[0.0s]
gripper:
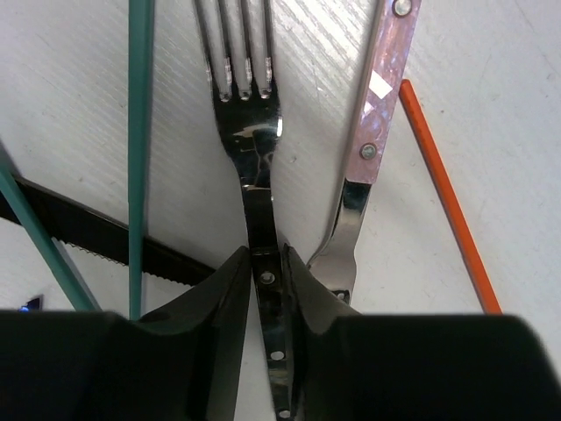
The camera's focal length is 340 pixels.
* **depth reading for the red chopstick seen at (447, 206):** 14.5 cm
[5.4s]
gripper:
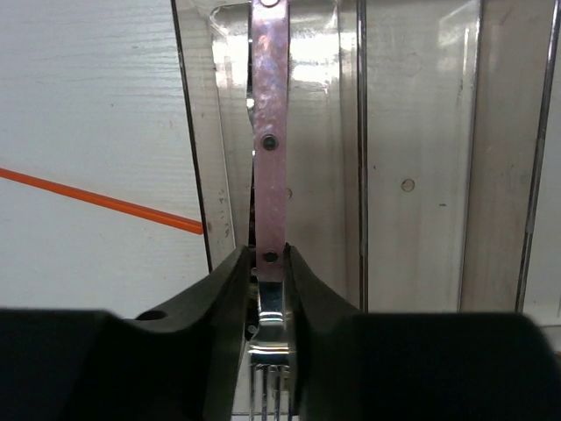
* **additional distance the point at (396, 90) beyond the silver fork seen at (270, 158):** 7.2 cm
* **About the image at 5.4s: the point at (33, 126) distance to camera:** 21.7 cm
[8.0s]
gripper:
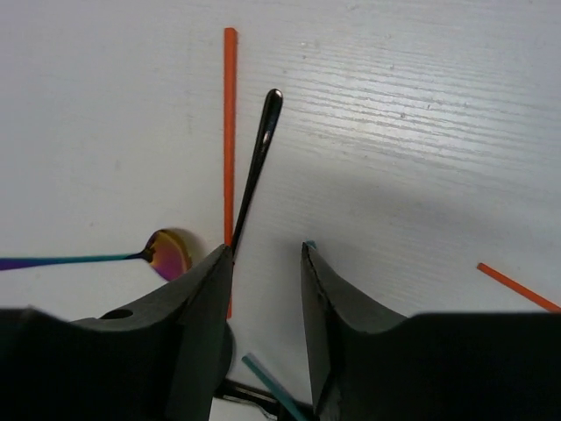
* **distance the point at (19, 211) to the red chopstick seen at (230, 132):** 19.3 cm
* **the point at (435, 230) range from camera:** 19.9 cm
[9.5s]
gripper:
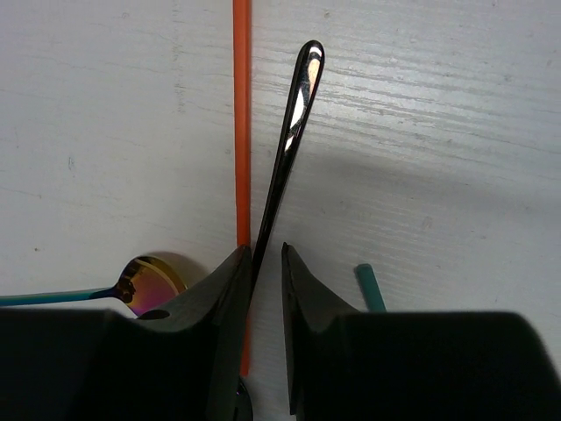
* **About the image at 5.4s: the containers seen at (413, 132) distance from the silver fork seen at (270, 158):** 12.0 cm
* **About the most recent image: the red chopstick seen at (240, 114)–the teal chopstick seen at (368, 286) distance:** 9.2 cm
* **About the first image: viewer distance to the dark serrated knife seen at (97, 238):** 14.1 cm
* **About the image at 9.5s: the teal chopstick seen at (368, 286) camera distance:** 15.0 cm
